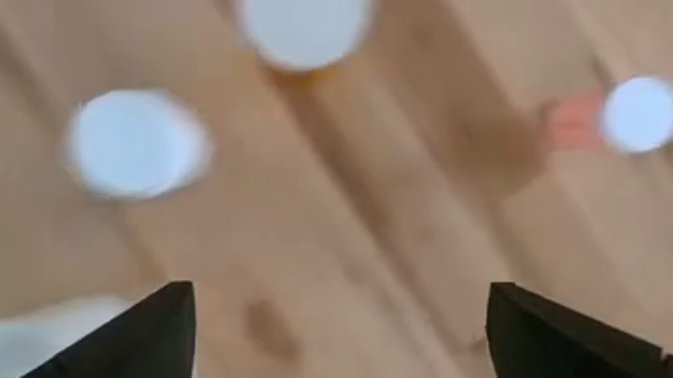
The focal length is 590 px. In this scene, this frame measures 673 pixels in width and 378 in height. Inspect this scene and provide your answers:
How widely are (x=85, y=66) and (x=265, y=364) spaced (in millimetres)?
162

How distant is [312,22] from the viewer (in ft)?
0.666

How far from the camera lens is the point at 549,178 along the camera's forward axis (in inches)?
10.95

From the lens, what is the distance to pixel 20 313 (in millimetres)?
267

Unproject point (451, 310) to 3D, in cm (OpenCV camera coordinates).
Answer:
(5.3, 5.7, 27.9)

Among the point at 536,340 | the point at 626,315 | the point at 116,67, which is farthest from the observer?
the point at 626,315

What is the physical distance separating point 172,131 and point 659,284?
0.764 feet

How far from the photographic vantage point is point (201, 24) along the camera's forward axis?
10.42 inches

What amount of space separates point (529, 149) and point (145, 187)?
6.82 inches

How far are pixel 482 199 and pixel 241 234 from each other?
0.369 feet

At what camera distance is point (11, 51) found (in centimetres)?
26.0

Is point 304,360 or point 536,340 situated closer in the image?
point 536,340

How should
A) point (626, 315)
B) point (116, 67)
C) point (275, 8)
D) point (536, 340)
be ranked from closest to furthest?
1. point (536, 340)
2. point (275, 8)
3. point (116, 67)
4. point (626, 315)

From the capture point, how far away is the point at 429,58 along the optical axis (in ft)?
0.891

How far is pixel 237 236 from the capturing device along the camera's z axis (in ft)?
0.889

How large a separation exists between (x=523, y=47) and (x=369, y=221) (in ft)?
0.344

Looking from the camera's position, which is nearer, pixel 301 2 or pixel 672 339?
pixel 301 2

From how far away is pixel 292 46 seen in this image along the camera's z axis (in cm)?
20.3

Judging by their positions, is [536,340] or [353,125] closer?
[536,340]

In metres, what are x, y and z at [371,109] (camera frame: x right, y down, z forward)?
(0.016, -0.036, 0.271)

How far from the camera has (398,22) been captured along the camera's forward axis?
27.0cm

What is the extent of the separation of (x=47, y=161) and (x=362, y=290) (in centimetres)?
15.9

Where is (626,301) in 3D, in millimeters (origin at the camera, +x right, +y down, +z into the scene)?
(136, 53, 284)
